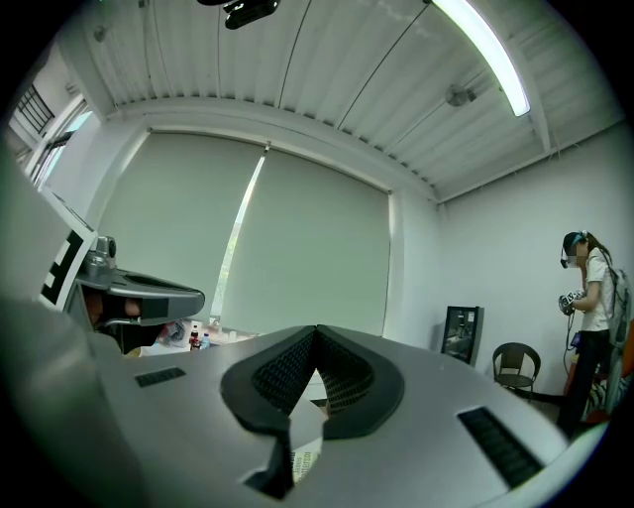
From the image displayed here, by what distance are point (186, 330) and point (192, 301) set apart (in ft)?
4.601

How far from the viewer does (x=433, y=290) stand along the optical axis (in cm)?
175.8

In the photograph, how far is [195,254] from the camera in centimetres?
108.1

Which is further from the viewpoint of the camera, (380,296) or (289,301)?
(380,296)

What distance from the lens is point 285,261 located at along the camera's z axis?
1345 millimetres

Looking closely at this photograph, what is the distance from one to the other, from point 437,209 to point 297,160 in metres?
2.450

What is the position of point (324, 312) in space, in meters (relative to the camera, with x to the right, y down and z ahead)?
(0.090, 0.565, 1.385)

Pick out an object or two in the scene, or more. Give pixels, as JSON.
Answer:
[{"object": "person", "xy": [591, 318]}]

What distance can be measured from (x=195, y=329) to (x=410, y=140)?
116.65 inches

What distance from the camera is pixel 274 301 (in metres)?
1.256

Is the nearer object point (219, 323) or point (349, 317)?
point (219, 323)

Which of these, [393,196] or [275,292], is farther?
[393,196]

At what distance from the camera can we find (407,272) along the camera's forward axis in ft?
5.261

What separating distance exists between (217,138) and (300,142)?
0.977 meters

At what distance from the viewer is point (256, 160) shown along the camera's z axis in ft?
4.577

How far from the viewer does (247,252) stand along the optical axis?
48.96 inches

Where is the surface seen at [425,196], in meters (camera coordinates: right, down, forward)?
(1.810, -0.928, 2.040)

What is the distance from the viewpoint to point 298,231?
143.0cm
